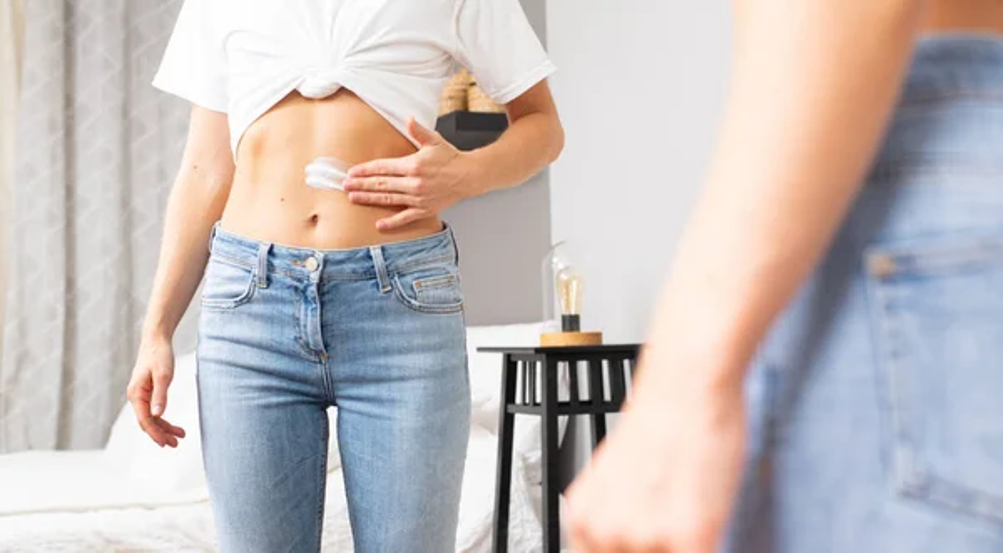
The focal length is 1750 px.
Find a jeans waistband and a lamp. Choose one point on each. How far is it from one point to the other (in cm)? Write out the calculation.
Jeans waistband: at (335, 258), depth ≈ 215.6 cm
Lamp: at (564, 299), depth ≈ 407.0 cm
Difference in the image plane ≈ 36.0 cm
Depth difference = 407.0 - 215.6 = 191.4 cm
Total distance = sqrt(difference in the image plane^2 + depth difference^2) = sqrt(36.0^2 + 191.4^2) = 194.8 cm
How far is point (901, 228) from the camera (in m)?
1.281
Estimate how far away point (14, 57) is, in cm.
499.3
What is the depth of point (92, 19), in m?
5.073
